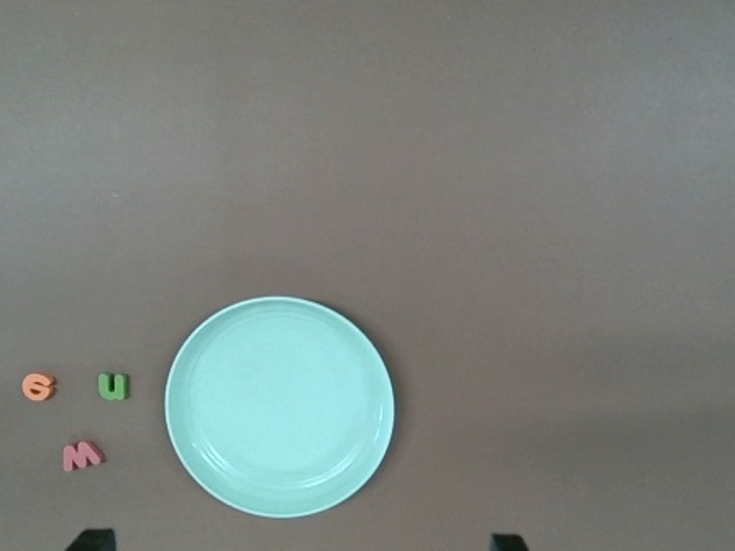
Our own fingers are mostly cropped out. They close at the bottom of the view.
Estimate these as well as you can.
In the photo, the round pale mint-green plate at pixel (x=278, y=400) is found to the left of the gripper.
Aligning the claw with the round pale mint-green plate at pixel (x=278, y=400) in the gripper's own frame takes 0.050 m left and 0.061 m down.
